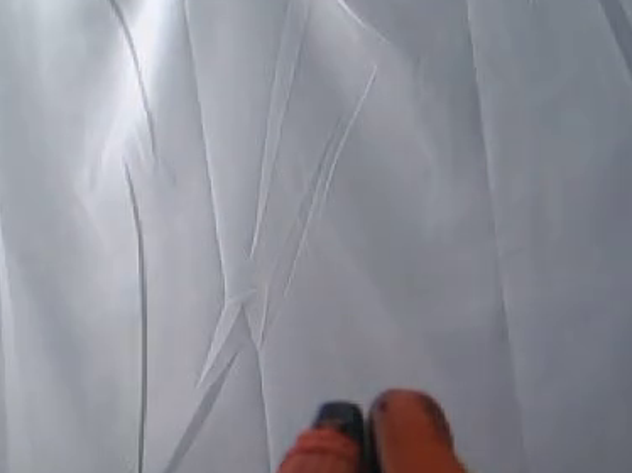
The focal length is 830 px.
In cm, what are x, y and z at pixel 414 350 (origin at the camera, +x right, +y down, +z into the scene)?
(9.4, 10.8, 78.3)

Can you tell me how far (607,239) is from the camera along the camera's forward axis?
29.15 inches

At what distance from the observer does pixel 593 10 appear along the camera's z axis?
29.54 inches

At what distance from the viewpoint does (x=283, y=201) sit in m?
0.826

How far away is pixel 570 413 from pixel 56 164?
1.899 feet

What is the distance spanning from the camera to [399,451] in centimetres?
9.9

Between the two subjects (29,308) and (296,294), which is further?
(29,308)

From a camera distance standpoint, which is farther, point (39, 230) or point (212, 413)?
point (39, 230)

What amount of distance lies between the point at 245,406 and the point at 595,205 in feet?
1.272

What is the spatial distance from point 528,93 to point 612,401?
0.290 meters

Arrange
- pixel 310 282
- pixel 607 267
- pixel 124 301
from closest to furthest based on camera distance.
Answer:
pixel 607 267, pixel 310 282, pixel 124 301

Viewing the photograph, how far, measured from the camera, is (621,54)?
743 mm

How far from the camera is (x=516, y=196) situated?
2.502 feet

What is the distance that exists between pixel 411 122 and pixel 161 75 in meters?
0.268

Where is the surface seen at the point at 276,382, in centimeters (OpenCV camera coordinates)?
(-3.9, 14.4, 82.2)

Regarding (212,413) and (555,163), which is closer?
(555,163)

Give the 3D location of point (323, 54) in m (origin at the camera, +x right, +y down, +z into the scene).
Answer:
(0.008, -0.178, 0.819)

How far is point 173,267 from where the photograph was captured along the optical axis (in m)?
0.859

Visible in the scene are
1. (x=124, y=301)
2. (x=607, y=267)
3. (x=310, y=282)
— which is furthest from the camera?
(x=124, y=301)

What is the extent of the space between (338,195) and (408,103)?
110mm

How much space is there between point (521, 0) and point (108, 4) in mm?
427

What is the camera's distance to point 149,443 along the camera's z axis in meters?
0.857

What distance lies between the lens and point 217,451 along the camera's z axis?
83.6cm
